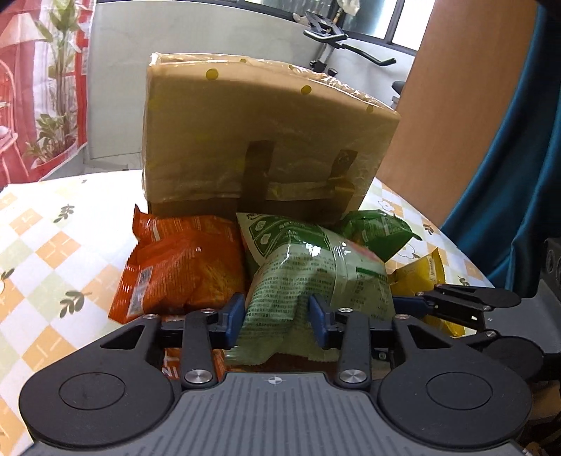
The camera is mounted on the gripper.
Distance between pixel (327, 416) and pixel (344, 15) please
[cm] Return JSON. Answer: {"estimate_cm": 194.0}
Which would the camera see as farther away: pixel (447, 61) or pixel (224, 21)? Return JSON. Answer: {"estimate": "pixel (224, 21)"}
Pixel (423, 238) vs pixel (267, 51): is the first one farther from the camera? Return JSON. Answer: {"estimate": false}
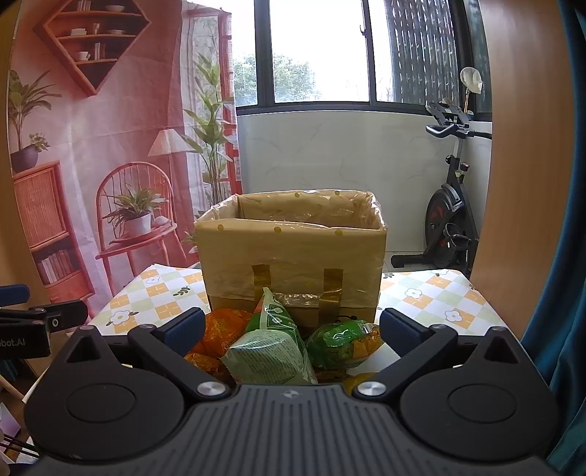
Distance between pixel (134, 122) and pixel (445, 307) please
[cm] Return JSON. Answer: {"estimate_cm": 126.0}
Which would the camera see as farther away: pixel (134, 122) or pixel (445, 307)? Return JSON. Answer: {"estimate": "pixel (134, 122)"}
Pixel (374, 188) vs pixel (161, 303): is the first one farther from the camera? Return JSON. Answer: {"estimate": true}
